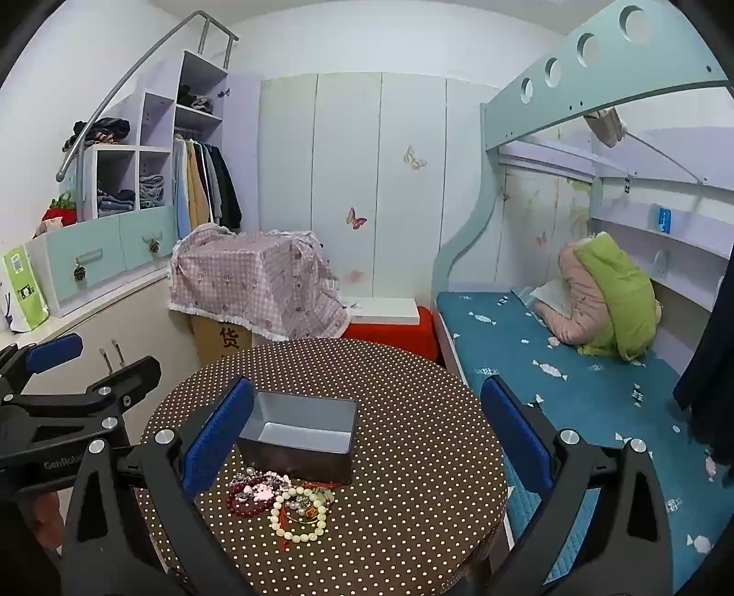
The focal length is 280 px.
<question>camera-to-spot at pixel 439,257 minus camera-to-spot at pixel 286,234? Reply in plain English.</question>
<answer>Estimated 0.9 ft.</answer>
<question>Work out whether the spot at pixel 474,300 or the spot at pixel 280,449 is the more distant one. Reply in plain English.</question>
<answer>That's the spot at pixel 474,300.</answer>
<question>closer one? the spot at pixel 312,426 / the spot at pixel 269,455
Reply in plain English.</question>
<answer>The spot at pixel 269,455.</answer>
